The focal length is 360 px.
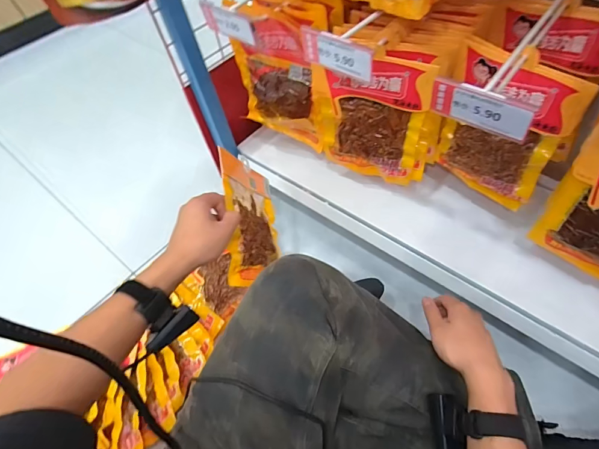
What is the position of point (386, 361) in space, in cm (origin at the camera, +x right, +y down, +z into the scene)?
(11.6, 18.1, 46.9)

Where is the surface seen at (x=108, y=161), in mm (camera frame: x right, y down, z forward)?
(-635, -213, 1274)

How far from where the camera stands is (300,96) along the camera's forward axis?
0.64 metres

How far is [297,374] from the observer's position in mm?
439

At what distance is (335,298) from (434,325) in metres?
0.14

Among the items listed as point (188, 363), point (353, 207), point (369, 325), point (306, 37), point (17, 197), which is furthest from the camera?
point (17, 197)

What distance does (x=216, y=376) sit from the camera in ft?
1.48

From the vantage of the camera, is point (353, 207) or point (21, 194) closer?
point (353, 207)

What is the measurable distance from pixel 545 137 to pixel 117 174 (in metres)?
1.24

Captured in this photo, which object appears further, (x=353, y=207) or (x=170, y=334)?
(x=353, y=207)

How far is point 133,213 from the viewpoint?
1260 mm

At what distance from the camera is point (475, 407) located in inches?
15.24

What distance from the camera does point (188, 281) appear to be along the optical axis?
0.77m

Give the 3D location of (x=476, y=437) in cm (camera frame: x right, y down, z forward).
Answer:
(19.0, 22.8, 37.1)

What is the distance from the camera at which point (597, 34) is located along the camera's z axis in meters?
0.47

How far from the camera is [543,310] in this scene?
21.83 inches

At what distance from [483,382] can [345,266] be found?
39.0 cm

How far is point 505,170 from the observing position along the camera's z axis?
521mm

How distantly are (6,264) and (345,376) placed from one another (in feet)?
3.59

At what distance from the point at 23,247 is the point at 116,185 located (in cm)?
30.7

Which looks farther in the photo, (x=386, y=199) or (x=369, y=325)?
(x=386, y=199)

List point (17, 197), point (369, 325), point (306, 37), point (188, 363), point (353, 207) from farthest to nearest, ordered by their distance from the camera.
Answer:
point (17, 197) → point (353, 207) → point (188, 363) → point (369, 325) → point (306, 37)

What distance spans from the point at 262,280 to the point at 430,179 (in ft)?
1.34
